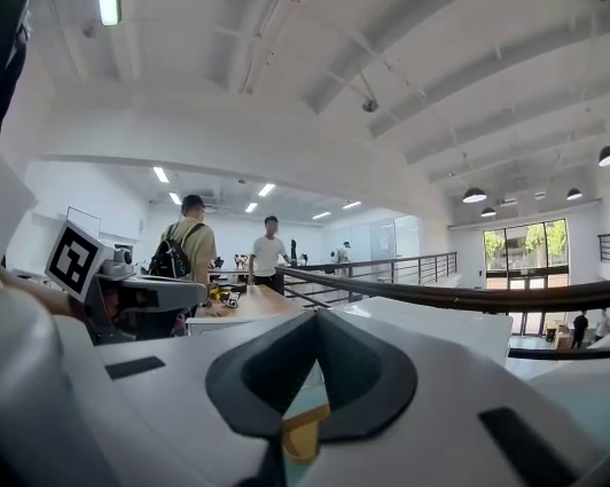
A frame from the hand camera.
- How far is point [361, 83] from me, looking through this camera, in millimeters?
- about 1845 mm
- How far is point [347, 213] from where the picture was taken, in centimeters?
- about 553.6 cm
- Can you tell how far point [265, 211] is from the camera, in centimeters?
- about 520.5 cm
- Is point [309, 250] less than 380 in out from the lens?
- yes
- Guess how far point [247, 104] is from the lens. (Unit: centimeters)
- about 201.1 cm
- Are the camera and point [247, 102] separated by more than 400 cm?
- no
